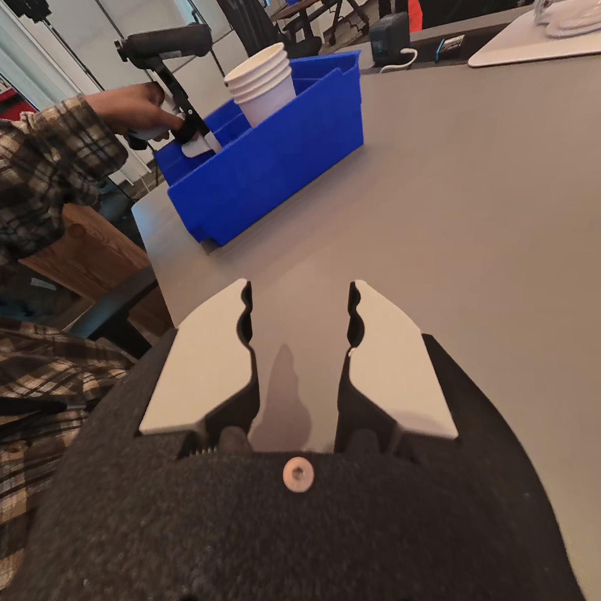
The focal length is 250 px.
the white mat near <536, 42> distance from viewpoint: 340 mm.
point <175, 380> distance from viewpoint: 72 mm.
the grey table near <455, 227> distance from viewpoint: 228 mm.
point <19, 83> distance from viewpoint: 3031 mm.
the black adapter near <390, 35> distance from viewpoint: 481 mm.
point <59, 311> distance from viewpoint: 2377 mm.
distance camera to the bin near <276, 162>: 324 mm.
